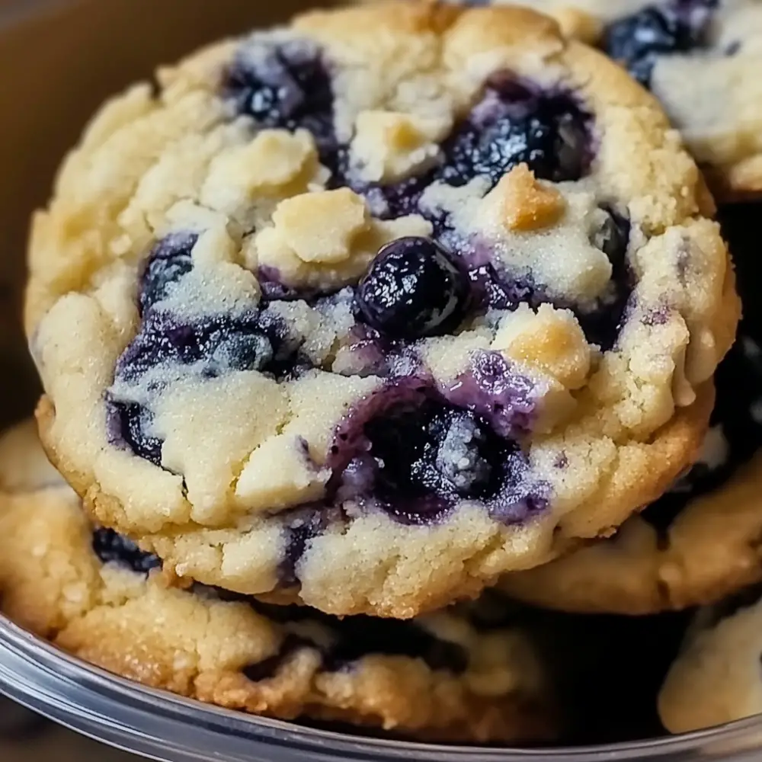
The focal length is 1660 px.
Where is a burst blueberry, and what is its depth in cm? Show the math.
Location: (518, 136)
Endpoints: (443, 147), (587, 126)
Size in the image = √((587 - 443)² + (147 - 126)²) = 146 px
Physical size ≈ 1.6 cm
Depth = focal length × physical size / size in the image = 1660 × 1.6 / 146 = 18.2 cm
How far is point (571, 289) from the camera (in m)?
0.169
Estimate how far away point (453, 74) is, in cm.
19.4
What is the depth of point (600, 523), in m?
0.164
